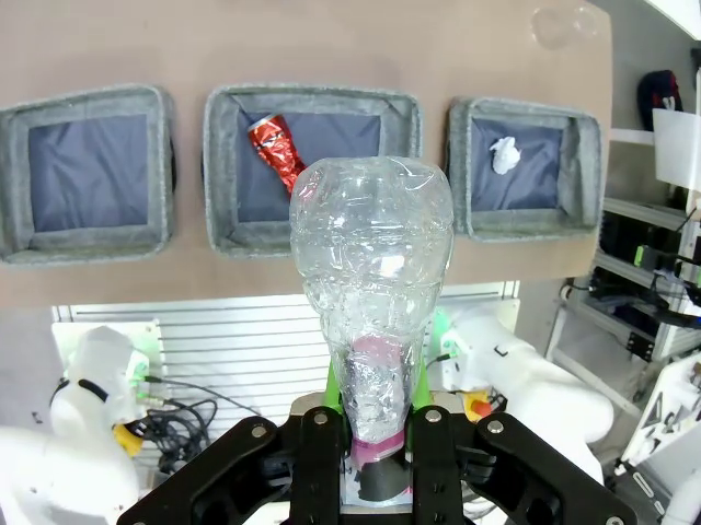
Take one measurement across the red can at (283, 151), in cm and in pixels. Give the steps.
True size ≈ 4.4 cm
Edge pixels: (266, 162), (294, 145)
Size in the image = √((294 − 266)² + (162 − 145)²) = 33 px
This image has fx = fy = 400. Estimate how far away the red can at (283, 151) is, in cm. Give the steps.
Distance from the camera = focal length × true size / size in the image = 400 × 4.4 / 33 = 53.3 cm
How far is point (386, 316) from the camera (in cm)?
10.6
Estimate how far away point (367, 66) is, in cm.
53.6
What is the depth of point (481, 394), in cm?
90.4
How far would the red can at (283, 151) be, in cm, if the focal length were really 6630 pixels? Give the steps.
Distance from the camera = focal length × true size / size in the image = 6630 × 4.4 / 33 = 884.0 cm
